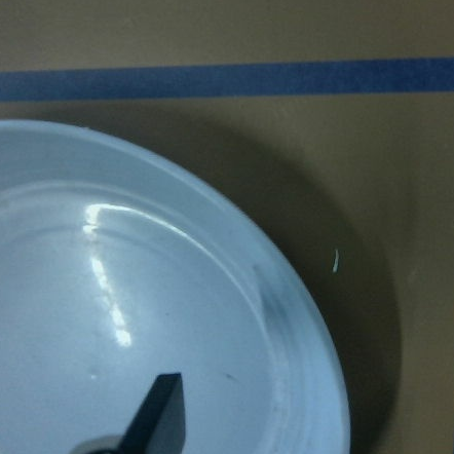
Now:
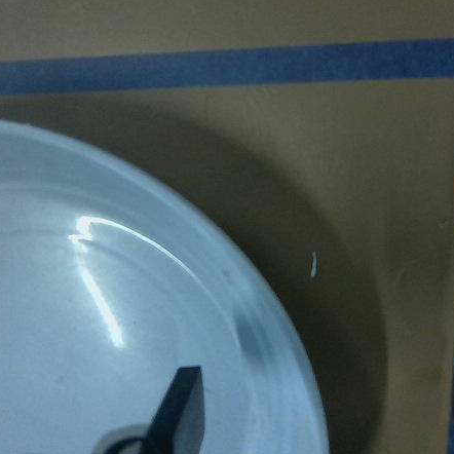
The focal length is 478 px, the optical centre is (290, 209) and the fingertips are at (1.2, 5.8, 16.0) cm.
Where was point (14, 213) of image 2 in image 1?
[58, 210]
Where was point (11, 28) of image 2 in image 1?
[65, 40]
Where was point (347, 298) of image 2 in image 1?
[366, 292]
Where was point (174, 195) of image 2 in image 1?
[217, 194]
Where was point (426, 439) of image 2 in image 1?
[437, 425]
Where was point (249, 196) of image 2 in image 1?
[278, 197]
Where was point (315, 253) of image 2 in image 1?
[338, 250]
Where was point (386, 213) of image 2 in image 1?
[404, 213]
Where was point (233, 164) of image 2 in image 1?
[265, 168]
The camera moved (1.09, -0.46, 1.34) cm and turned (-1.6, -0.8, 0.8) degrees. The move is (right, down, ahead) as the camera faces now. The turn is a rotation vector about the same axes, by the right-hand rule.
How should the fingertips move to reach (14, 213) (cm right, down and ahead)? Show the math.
In image 1: (58, 210)
Lens distortion: small
With the camera's turn undone = (58, 210) rotated by (1.6, 0.8, -0.8) degrees = (66, 200)
Disparity in x = 66 - 14 = 52 px
Pixels from centre = 66 - 290 = -224 px
Depth = (focal length × move right - pixels from centre × move ahead) / disparity = (478 × 1.09 - (-224) × 1.34) / 52 = (521.02 - (-300.16)) / 52 = 821.18 / 52 = 15.8 cm
Right of the camera = (x - centre x) × depth / focal length = (14 - 290) × 15.8 / 478 = -9.1 cm
Down from the camera = (y - centre y) × depth / focal length = (213 - 209) × 15.8 / 478 = 0.1 cm
Offset = (right, down, depth) - fingertips = (-9.1, 0.1, 15.8) - (1.2, 5.8, 16.0) = (-10.3, -5.7, -0.2) cm
Between the fingers? no
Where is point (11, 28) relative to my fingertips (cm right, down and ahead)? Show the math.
In image 1: (65, 40)
Lens distortion: small
With the camera's turn undone = (65, 40) rotated by (1.6, 0.8, -0.8) degrees = (68, 29)
Disparity in x = 68 - 11 = 57 px
Pixels from centre = 68 - 290 = -222 px
Depth = (focal length × move right - pixels from centre × move ahead) / disparity = (478 × 1.09 - (-222) × 1.34) / 57 = (521.02 - (-297.48)) / 57 = 818.5 / 57 = 14.4 cm
Right of the camera = (x - centre x) × depth / focal length = (11 - 290) × 14.4 / 478 = -8.4 cm
Down from the camera = (y - centre y) × depth / focal length = (28 - 209) × 14.4 / 478 = -5.5 cm
Offset = (right, down, depth) - fingertips = (-8.4, -5.5, 14.4) - (1.2, 5.8, 16.0) = (-9.6, -11.3, -1.6) cm
Between the fingers? no
